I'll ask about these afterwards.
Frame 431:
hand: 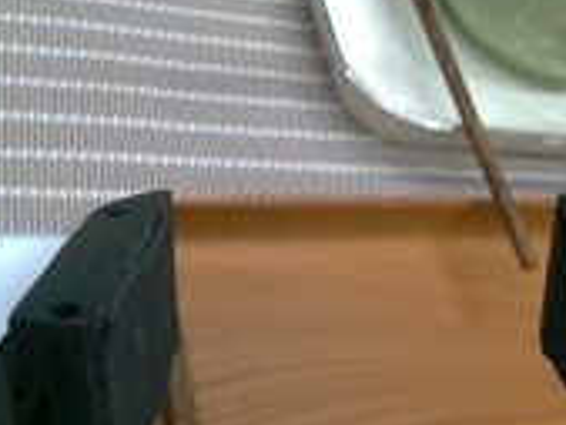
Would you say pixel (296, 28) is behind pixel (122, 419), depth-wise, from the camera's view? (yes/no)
yes

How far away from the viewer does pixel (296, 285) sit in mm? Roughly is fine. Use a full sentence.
The distance from the camera to pixel (296, 285) is 195 mm.

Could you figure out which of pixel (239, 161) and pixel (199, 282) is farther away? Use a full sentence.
Between pixel (199, 282) and pixel (239, 161), the one that lies farther from the camera is pixel (239, 161).

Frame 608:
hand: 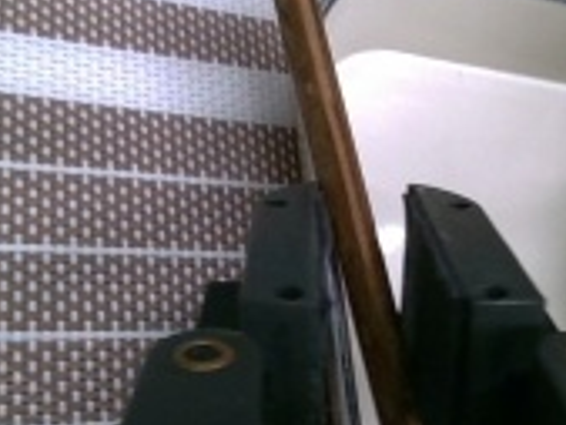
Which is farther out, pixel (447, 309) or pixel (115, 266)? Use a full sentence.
Comparing how far pixel (447, 309) and pixel (115, 266) are from the camera, the farther is pixel (115, 266).

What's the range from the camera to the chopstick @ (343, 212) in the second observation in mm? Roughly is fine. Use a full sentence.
Seen from the camera, the chopstick @ (343, 212) in the second observation lies at a depth of 99 mm.

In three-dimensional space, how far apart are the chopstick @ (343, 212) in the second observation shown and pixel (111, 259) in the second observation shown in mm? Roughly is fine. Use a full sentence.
distance from the chopstick @ (343, 212) in the second observation shown to pixel (111, 259) in the second observation shown is roughly 35 mm

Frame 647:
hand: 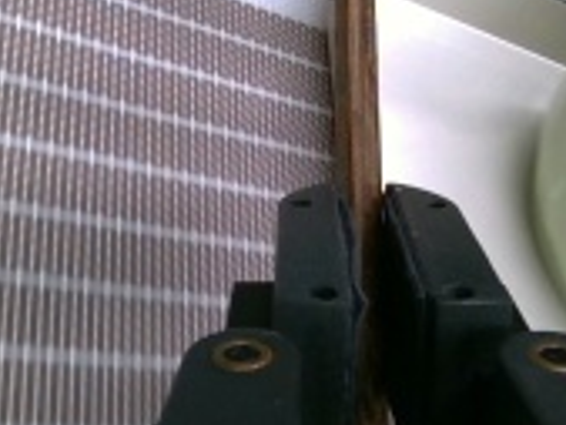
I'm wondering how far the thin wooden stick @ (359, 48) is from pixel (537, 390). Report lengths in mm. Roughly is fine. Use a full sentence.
In the real scene, pixel (537, 390) and the thin wooden stick @ (359, 48) are separated by 75 mm, point to point.

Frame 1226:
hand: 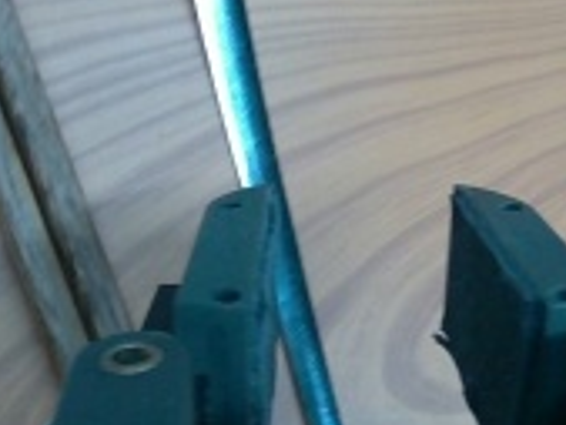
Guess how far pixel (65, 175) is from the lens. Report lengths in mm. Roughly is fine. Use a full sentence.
Pixel (65, 175) appears at a camera distance of 117 mm.

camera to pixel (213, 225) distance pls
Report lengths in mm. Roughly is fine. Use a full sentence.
The distance between the lens and pixel (213, 225) is 92 mm.

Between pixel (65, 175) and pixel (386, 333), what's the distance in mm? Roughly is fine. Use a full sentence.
The real-world distance between pixel (65, 175) and pixel (386, 333) is approximately 64 mm.

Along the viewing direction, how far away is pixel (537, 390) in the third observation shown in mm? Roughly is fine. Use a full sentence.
The image puts pixel (537, 390) in the third observation shown at a depth of 65 mm.

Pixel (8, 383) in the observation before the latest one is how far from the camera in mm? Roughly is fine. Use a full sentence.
The image puts pixel (8, 383) in the observation before the latest one at a depth of 114 mm.

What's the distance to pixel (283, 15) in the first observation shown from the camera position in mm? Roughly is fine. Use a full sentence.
The depth at pixel (283, 15) in the first observation shown is 263 mm.

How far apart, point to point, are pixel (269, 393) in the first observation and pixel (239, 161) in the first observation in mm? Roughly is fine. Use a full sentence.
From pixel (269, 393) in the first observation to pixel (239, 161) in the first observation it is 73 mm.

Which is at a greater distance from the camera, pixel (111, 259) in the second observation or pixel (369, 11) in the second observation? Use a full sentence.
Comparing pixel (111, 259) in the second observation with pixel (369, 11) in the second observation, the object at greater depth is pixel (369, 11) in the second observation.

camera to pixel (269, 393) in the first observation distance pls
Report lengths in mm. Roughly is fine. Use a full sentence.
Looking through the camera, pixel (269, 393) in the first observation is about 174 mm away.

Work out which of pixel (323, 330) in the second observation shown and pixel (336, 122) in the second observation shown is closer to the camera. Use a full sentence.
Pixel (323, 330) in the second observation shown and pixel (336, 122) in the second observation shown differ in depth, and the closer of them is pixel (323, 330) in the second observation shown.

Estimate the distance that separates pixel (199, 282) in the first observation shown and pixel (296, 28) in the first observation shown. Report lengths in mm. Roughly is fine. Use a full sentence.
The distance separating pixel (199, 282) in the first observation shown and pixel (296, 28) in the first observation shown is roughly 115 mm.

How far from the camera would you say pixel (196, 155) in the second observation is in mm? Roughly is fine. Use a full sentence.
The range from the camera to pixel (196, 155) in the second observation is 121 mm.

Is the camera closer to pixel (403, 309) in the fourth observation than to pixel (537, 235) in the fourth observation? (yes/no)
no

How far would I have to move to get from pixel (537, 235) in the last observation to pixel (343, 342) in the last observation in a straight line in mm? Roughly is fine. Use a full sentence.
A string stretched from pixel (537, 235) in the last observation to pixel (343, 342) in the last observation would measure 52 mm.

